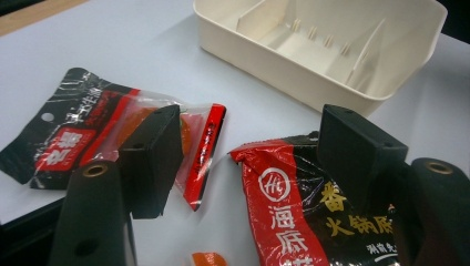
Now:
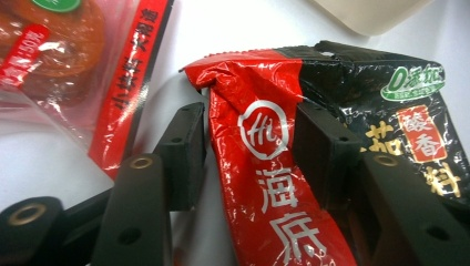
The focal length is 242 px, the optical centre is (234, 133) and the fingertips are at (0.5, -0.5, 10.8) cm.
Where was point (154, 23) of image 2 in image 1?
[214, 129]
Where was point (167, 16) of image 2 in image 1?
[221, 124]
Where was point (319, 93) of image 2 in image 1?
[310, 163]
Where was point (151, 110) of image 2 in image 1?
[212, 174]
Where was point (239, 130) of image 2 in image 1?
[259, 183]
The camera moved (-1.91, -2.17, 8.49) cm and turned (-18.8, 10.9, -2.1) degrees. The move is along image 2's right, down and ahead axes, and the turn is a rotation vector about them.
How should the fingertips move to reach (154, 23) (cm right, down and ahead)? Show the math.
In image 1: (214, 129)
Lens distortion: small, but the parallax is too slight for a reliable depth
Depth ≈ 11.5 cm
Right of the camera = (x - centre x) × depth / focal length = (154 - 234) × 11.5 / 242 = -3.8 cm
Down from the camera = (y - centre y) × depth / focal length = (23 - 133) × 11.5 / 242 = -5.2 cm
From the fingertips = (right, down, depth) - fingertips = (-3.8, -5.2, 11.5) - (0.5, -0.5, 10.8) = (-4.3, -4.7, 0.7) cm
Would closing now pinch that exact spot? no
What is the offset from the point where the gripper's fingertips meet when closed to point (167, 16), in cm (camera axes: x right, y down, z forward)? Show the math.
In image 1: (221, 124)
Lens distortion: small, but the parallax is too slight for a reliable depth
Depth ≈ 12.1 cm
Right of the camera = (x - centre x) × depth / focal length = (167 - 234) × 12.1 / 242 = -3.3 cm
Down from the camera = (y - centre y) × depth / focal length = (16 - 133) × 12.1 / 242 = -5.9 cm
From the fingertips = (right, down, depth) - fingertips = (-3.3, -5.9, 12.1) - (0.5, -0.5, 10.8) = (-3.8, -5.4, 1.3) cm
Would closing now pinch that exact spot? no
